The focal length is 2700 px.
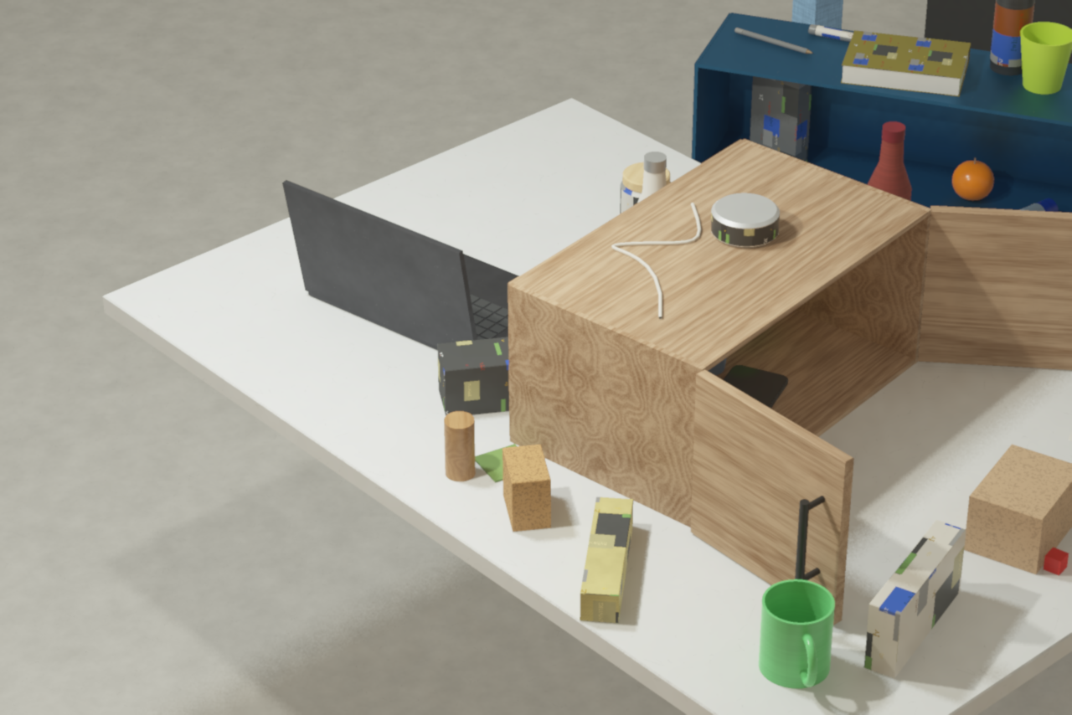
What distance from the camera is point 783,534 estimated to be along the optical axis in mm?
3093

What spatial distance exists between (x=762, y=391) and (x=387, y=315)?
1.696 feet

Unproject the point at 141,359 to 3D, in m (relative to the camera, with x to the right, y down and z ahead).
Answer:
(-0.754, 0.004, 5.165)

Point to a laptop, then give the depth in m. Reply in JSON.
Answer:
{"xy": [394, 273], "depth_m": 3.531}

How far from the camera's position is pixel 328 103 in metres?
6.050

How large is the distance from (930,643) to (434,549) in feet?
5.621

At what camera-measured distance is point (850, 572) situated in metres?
3.172

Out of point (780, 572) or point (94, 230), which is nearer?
point (780, 572)

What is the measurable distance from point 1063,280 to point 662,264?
21.25 inches

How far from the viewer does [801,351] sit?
140.19 inches

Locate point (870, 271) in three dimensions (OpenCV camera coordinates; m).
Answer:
(0.437, -0.112, 3.529)

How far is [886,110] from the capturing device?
442.9 centimetres

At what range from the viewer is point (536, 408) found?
3.338 m

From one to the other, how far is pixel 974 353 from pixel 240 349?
96.6 centimetres

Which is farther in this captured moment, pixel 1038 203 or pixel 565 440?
pixel 1038 203

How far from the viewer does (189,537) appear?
4.687m

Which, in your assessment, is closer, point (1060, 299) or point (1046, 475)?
point (1046, 475)

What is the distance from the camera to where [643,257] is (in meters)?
3.329
